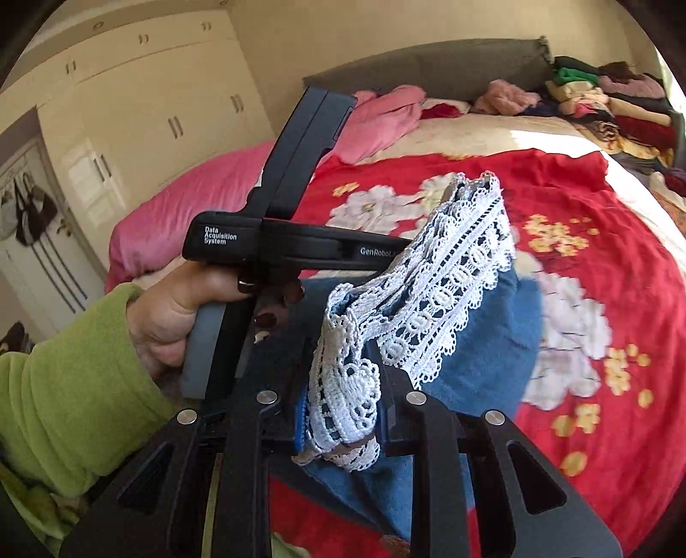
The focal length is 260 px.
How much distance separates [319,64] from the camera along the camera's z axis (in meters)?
1.888

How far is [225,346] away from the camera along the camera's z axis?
15.4 centimetres

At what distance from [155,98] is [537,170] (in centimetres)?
269.7

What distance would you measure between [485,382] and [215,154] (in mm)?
2780

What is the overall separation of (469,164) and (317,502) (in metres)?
0.550

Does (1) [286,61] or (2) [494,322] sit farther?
(1) [286,61]

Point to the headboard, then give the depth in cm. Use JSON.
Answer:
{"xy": [429, 64], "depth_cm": 140.3}

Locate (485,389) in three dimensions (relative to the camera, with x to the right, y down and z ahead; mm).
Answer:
(102, 77, 155)

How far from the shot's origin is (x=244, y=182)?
64.7 centimetres

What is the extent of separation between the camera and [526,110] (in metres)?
1.002

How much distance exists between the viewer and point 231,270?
0.127m

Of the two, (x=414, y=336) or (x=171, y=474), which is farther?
(x=414, y=336)

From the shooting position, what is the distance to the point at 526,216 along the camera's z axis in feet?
1.007

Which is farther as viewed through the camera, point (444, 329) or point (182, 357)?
point (182, 357)

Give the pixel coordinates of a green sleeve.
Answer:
[77,378]

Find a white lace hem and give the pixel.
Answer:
(454, 266)

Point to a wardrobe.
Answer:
(149,94)

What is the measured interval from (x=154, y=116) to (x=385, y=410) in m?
2.655

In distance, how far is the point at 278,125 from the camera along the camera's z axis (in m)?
2.636

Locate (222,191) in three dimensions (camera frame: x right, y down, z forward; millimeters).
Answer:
(-316, -241, 624)

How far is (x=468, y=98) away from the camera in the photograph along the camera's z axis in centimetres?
140.4
